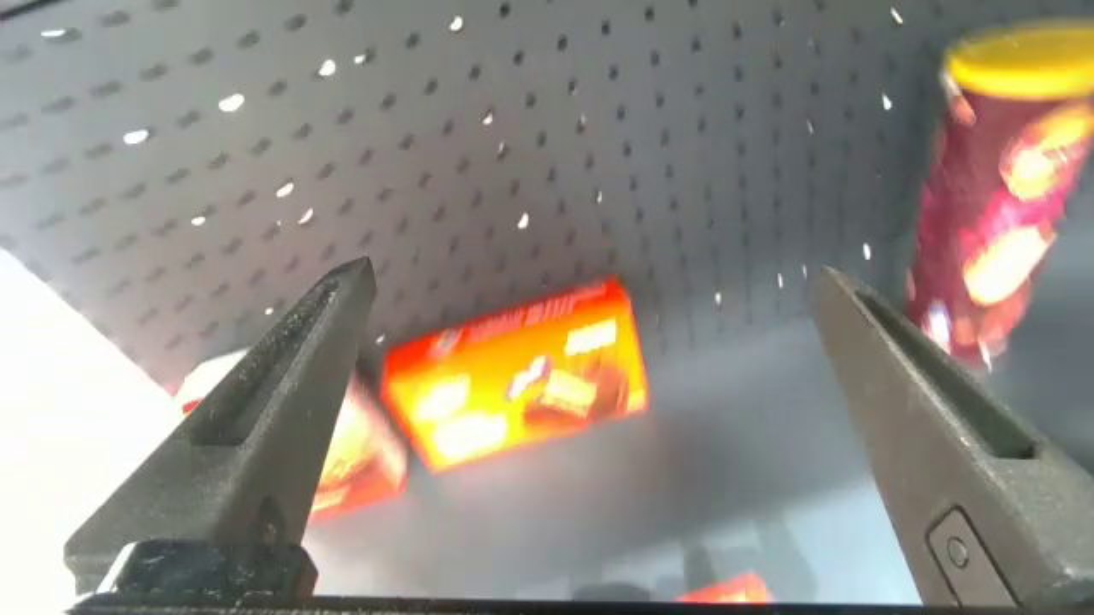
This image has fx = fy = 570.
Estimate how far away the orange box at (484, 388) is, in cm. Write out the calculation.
Physical size ≈ 17.7 cm
Edge pixels: (397, 416), (638, 341)
Size in pixels = sqrt((638 - 397)^2 + (416 - 341)^2) = 252 px
Distance = focal length * physical size / size in pixels = 570 * 17.7 / 252 = 40.0 cm
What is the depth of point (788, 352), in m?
0.451
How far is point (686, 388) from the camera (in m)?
0.448
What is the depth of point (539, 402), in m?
0.417
